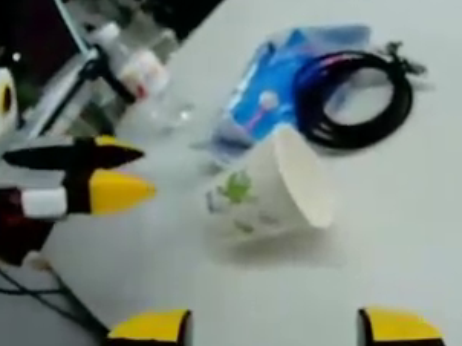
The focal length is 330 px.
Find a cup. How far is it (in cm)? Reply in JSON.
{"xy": [271, 187], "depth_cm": 19.2}
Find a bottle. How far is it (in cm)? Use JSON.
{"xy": [138, 71], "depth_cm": 38.6}
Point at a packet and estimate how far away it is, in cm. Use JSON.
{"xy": [288, 83], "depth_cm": 31.0}
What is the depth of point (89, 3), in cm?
376.0
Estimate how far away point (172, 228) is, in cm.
31.3
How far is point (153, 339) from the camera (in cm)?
8.0
